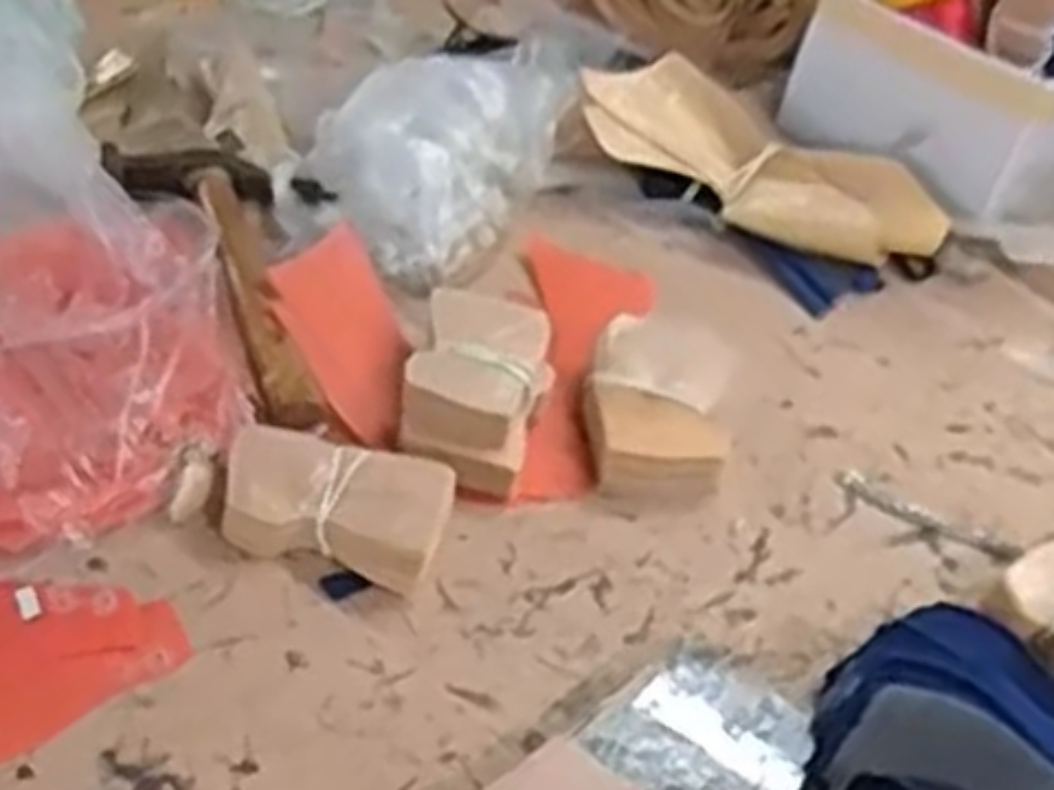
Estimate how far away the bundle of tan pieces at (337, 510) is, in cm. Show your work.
Opposite edges: (223, 479), (443, 536)
Real span ≈ 10.1 cm
Span in the image = √((443 - 223)² + (536 - 479)²) = 227 px
Focal length ≈ 1500 px
Distance from the camera = focal length · real span / span in the image = 1500 · 10.1 / 227 = 66.7 cm
